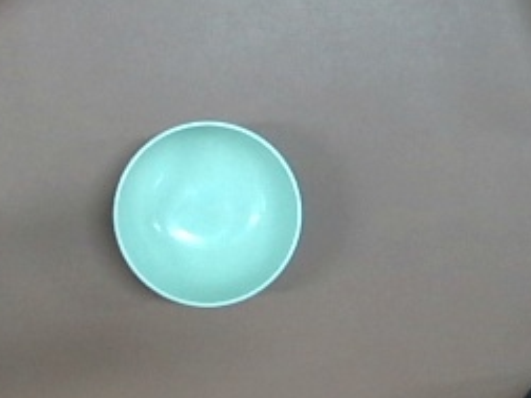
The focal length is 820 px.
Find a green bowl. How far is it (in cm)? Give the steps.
Location: (207, 211)
Opposite edges: (114, 214), (300, 214)
Apparent size = 300 - 114 = 186 px
Physical size ≈ 13.7 cm
Depth = focal length * physical size / apparent size = 820 * 13.7 / 186 = 60.4 cm
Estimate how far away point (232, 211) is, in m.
0.623
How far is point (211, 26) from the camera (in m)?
0.607
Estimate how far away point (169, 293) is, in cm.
61.0
